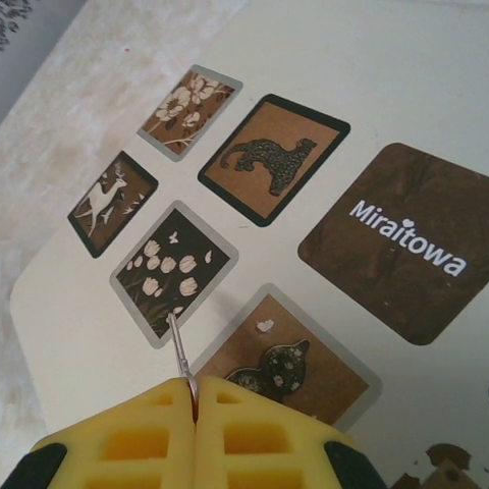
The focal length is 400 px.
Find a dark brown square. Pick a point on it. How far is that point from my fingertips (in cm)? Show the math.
Where the fingertips would meet: at (192, 400), depth ≈ 9.3 cm
Dark brown square: at (419, 233), depth ≈ 8.8 cm
Ahead = object depth - fingertip depth = 8.8 - 9.3 = -0.5 cm
Right of the fingertips ≈ 5.0 cm
Down from the fingertips ≈ -3.9 cm
Straight-line distance = sqrt(ahead^2 + right^2 + down^2) = sqrt((-0.5)^2 + 5.0^2 + (-3.9)^2) = 6.4 cm
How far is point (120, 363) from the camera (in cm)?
12.4
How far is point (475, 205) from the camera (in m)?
0.08
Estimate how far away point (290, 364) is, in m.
0.09
